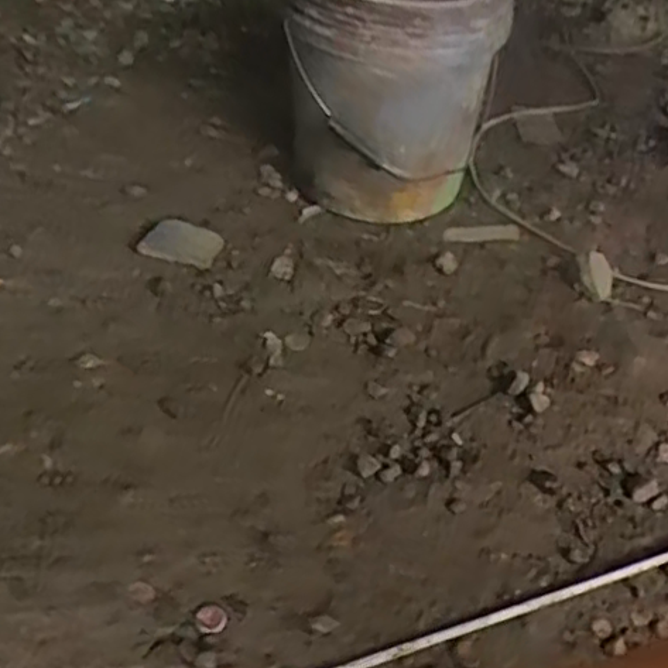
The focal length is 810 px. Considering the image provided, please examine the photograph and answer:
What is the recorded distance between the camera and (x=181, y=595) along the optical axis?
0.73 meters

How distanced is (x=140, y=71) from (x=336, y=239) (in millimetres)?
547

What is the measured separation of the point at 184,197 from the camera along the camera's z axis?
1137 mm

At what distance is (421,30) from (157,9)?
0.78 meters

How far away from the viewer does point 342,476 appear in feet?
2.72

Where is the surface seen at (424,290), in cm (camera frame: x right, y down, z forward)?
(11.7, -5.6, 103.5)

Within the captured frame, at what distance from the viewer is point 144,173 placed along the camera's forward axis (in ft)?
3.88

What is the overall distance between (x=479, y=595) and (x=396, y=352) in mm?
317

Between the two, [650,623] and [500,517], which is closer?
[650,623]

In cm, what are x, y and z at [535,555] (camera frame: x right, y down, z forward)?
(19.6, 21.5, 76.7)

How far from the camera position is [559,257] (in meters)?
1.10

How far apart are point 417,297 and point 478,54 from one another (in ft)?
0.98

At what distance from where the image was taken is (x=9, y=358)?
3.032 ft

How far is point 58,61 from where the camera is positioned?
1.40 m

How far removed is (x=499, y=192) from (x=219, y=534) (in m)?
0.68

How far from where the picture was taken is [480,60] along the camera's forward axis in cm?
97.2

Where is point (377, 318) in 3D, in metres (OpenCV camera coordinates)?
(0.055, -0.019, 0.998)

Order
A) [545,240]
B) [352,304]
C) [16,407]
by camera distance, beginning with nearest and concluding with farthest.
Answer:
[16,407] < [352,304] < [545,240]

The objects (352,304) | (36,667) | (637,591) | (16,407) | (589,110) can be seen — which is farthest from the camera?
(589,110)

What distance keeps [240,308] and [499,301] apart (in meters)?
0.33

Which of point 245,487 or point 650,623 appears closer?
point 650,623

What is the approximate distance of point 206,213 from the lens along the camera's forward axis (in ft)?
3.69

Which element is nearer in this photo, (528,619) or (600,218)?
(528,619)
